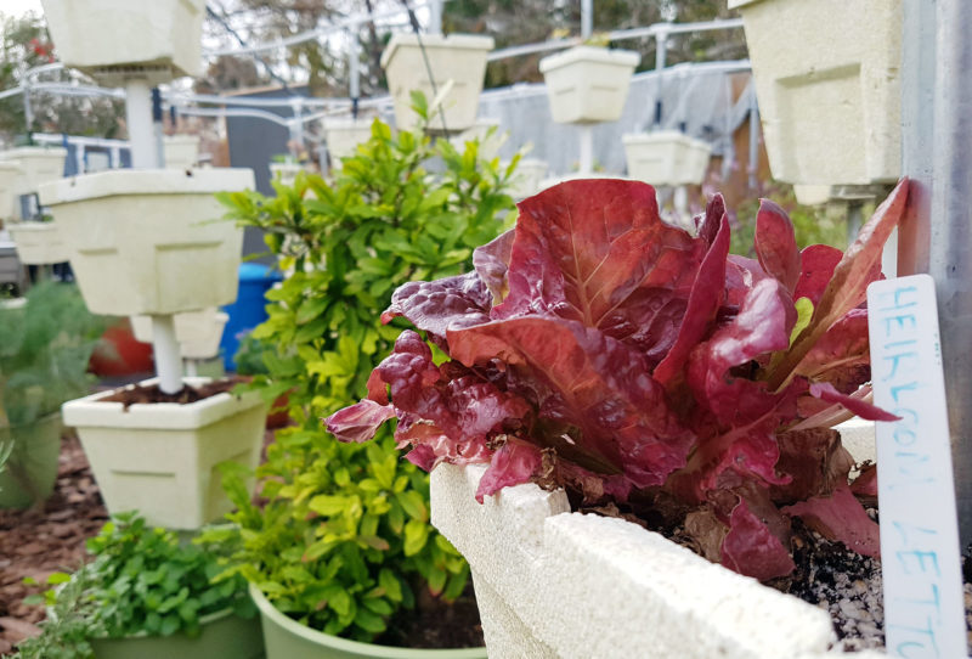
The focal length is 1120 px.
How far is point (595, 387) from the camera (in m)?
0.633
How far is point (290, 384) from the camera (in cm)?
114.4
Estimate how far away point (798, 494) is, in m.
0.673
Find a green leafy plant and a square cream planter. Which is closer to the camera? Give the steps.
Green leafy plant: pixel (322, 362), depth ≈ 108.0 cm
Square cream planter: pixel (150, 237), depth ≈ 135.0 cm
Compare the depths: 108.0 < 135.0
Closer to the camera: green leafy plant
